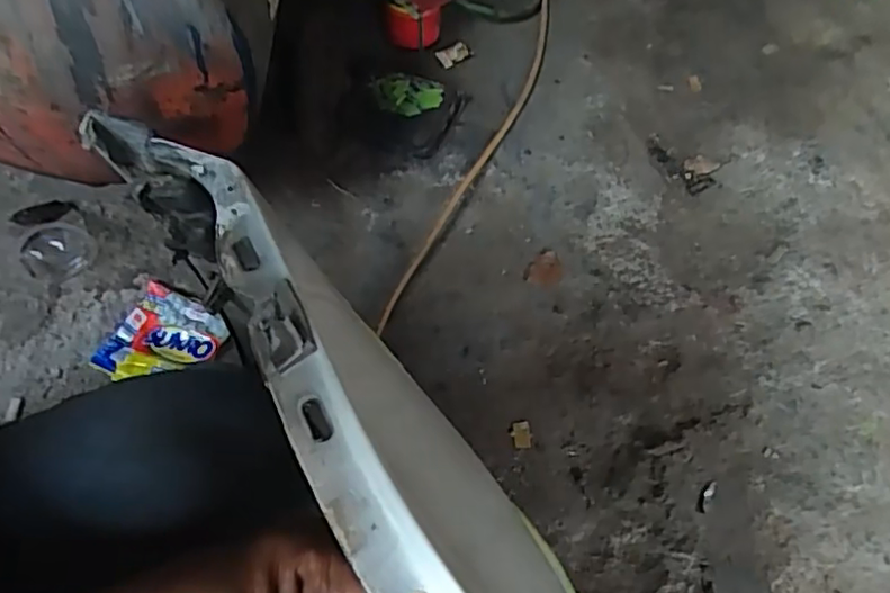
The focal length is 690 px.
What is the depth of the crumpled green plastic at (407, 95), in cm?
79.6
